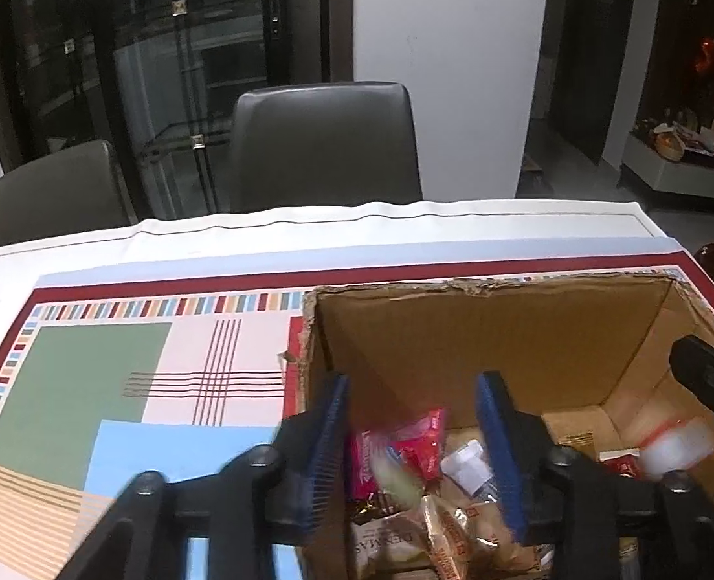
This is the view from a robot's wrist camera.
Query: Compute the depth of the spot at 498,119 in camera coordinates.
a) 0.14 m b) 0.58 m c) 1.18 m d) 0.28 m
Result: c)
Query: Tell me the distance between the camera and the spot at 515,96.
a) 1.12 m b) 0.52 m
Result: a)
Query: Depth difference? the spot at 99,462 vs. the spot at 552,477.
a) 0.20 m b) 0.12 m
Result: a)
